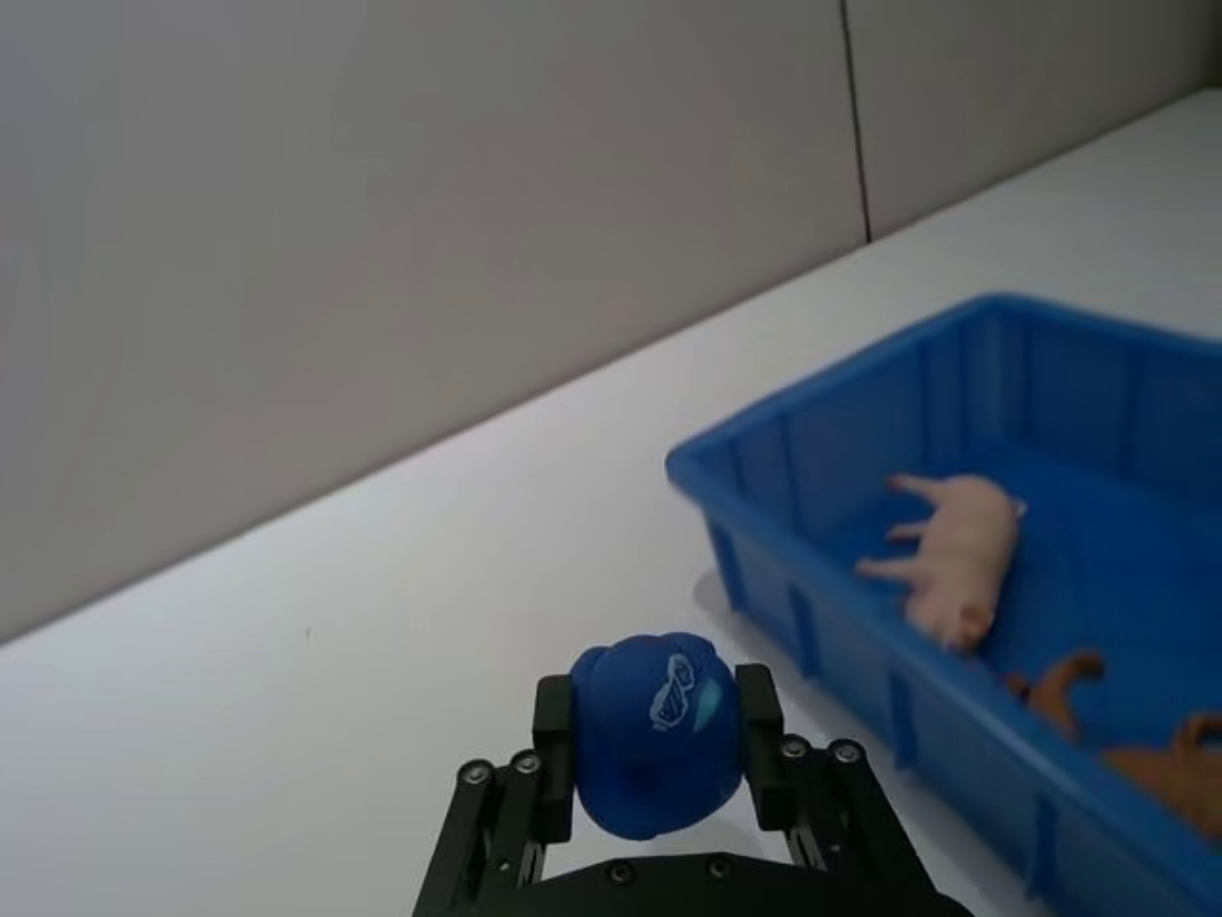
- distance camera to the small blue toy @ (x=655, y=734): 15 centimeters.
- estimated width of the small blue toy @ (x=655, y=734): 3 centimeters.
